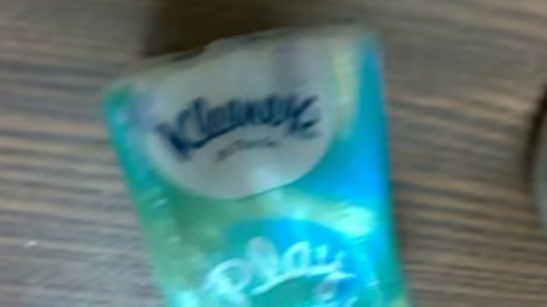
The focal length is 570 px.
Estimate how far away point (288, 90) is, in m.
0.099
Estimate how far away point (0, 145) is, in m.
0.127
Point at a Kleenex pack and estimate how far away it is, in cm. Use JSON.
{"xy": [267, 224], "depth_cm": 10.4}
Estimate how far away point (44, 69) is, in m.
0.122
